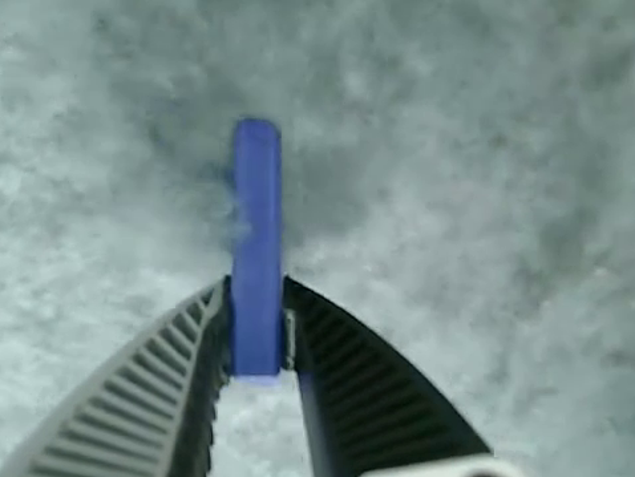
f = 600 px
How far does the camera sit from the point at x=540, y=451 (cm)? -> approx. 16.7 cm
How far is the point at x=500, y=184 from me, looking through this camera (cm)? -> approx. 12.2 cm
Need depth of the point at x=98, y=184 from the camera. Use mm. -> approx. 113 mm
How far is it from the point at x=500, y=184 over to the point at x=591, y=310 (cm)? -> approx. 4.4 cm
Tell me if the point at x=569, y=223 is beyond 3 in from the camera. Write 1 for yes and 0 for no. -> 1
